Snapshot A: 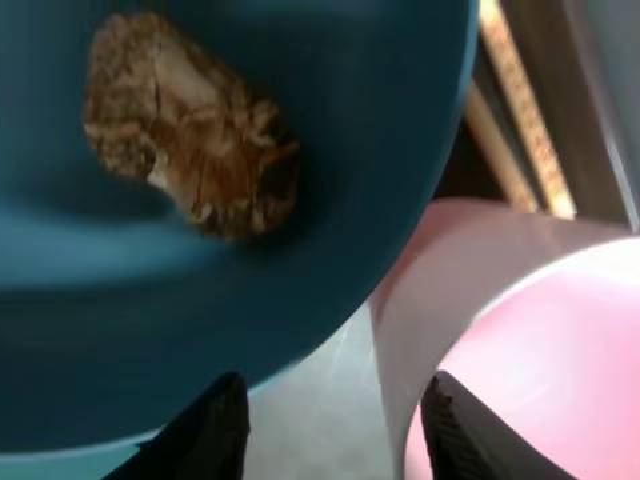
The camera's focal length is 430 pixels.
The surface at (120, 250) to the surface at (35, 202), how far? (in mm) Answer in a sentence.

The distance is about 29 mm.

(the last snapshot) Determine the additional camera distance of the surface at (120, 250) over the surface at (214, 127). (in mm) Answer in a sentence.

The surface at (120, 250) sits 29 mm further back.

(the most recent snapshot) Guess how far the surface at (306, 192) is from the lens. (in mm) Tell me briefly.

About 133 mm.

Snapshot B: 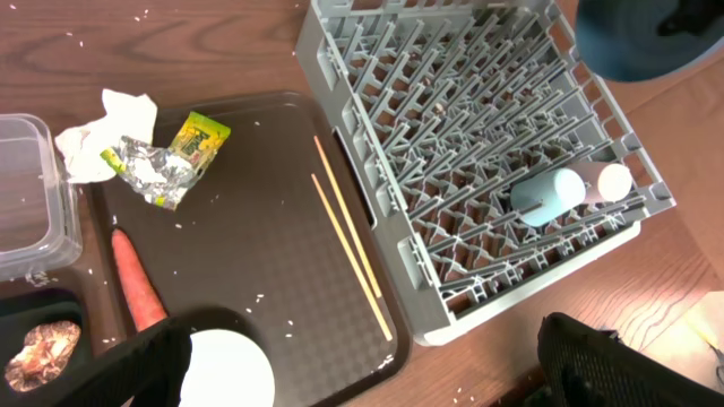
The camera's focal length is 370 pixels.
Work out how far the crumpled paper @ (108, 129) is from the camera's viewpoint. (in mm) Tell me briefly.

Approximately 400 mm.

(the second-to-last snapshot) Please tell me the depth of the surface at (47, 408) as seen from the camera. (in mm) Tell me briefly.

Estimated at 112 mm.

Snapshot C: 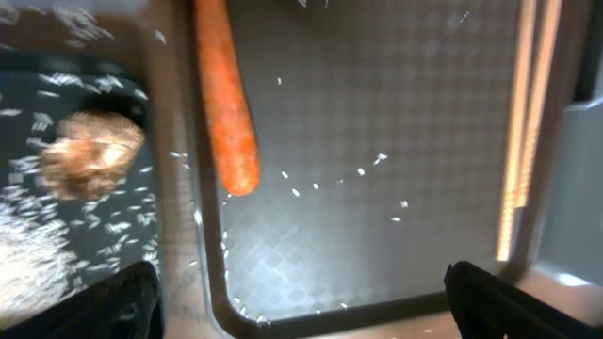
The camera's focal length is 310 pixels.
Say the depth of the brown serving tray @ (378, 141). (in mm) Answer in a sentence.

Its depth is about 237 mm.

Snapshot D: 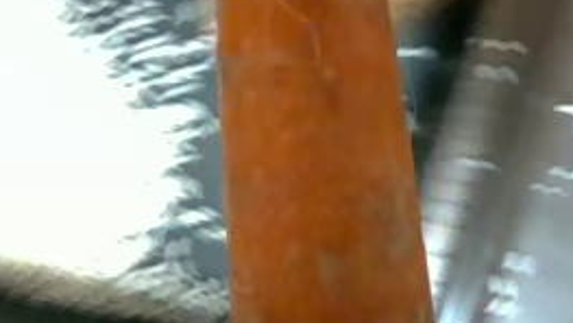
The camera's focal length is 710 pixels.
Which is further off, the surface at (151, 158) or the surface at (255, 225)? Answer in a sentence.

It's the surface at (151, 158).

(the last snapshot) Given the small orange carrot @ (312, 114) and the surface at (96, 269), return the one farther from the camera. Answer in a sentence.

The surface at (96, 269) sits farther back.

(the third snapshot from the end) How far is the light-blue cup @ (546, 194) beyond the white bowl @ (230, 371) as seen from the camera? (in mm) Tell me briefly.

162 mm.

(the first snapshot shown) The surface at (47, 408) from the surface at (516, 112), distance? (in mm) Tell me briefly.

160 mm

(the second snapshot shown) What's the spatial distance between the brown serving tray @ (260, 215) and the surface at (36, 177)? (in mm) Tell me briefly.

Estimated: 240 mm.

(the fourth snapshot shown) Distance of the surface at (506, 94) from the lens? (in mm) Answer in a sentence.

It's about 192 mm away.

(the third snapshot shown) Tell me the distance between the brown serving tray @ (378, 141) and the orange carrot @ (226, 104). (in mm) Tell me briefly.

Close to 118 mm.

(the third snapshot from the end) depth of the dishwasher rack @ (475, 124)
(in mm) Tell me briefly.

Around 618 mm.

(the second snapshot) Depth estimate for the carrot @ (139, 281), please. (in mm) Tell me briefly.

377 mm, roughly.

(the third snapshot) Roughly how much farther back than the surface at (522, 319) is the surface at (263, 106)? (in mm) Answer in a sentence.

The surface at (263, 106) is 147 mm farther back.

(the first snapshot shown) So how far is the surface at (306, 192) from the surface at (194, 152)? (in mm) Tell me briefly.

Roughly 35 mm in a straight line.

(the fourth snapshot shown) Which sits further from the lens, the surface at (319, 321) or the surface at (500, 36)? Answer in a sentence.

The surface at (500, 36) is further away.

